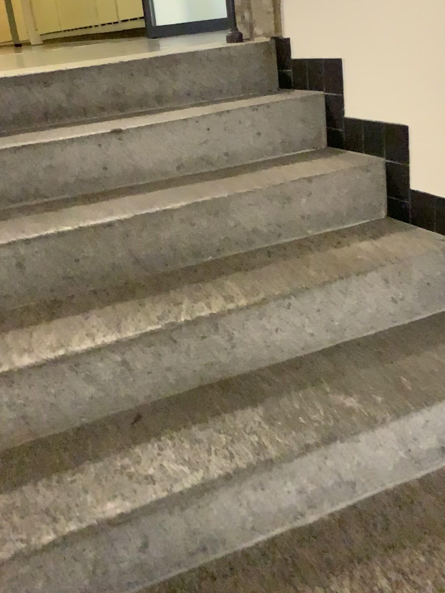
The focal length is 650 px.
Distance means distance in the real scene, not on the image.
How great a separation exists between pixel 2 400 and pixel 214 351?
1.41 ft

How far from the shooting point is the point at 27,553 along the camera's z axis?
1.03 meters

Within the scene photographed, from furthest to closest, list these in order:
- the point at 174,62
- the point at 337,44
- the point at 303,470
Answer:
the point at 174,62 → the point at 337,44 → the point at 303,470

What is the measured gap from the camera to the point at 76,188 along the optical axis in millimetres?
1750

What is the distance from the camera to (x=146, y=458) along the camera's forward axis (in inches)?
46.8

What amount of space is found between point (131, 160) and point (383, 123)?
684 mm

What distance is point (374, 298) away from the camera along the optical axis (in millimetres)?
1497

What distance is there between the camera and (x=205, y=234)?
162 cm

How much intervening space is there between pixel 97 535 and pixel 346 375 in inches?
23.4

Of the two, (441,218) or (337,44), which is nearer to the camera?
(441,218)

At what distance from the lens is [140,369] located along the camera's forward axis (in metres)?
1.34

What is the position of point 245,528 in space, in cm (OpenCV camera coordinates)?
(4, 42, 118)

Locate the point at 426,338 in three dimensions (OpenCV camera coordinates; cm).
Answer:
(46, 10, 148)

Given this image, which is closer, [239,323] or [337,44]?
[239,323]

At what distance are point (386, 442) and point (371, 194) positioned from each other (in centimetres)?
76

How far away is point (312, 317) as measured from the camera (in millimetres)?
1446

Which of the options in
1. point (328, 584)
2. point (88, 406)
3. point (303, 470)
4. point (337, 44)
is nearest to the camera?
point (328, 584)

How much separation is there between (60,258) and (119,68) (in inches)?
32.1

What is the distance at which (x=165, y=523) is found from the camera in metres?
1.11

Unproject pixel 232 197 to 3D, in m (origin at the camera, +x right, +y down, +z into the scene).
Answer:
(0.03, -0.25, 1.63)

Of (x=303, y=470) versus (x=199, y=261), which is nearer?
(x=303, y=470)

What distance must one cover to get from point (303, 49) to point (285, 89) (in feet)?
0.49

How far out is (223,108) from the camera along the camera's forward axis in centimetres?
189
